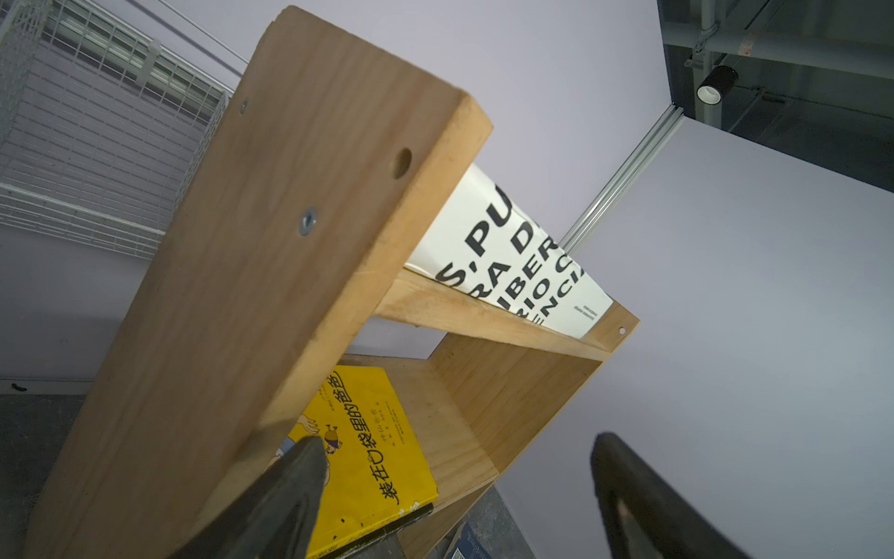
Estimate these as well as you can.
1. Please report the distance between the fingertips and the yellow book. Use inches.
8.6 inches.
